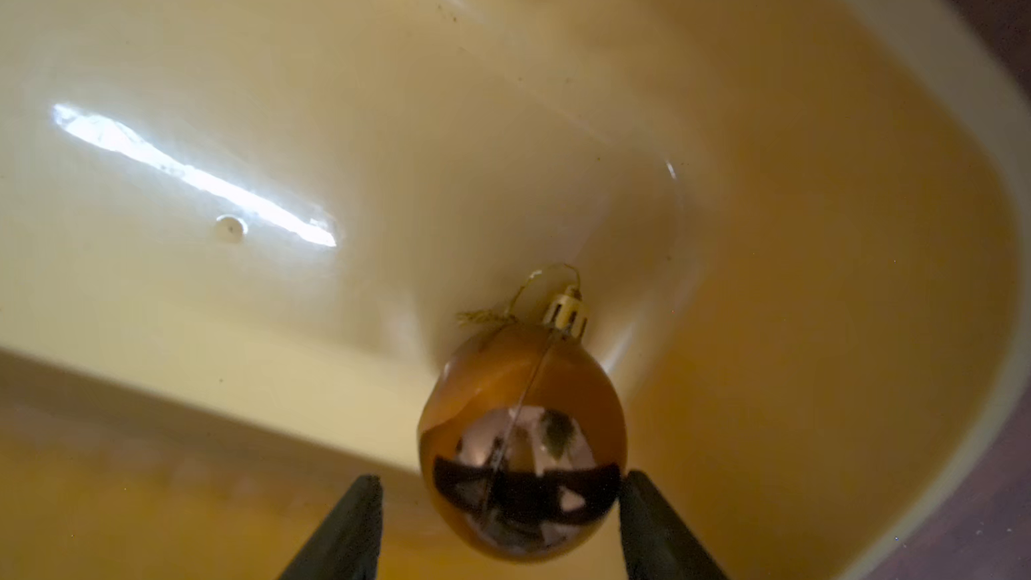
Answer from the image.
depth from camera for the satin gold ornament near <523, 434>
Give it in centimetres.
It's 8.8 cm away.
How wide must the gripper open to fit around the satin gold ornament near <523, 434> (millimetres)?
Something like 44 mm.
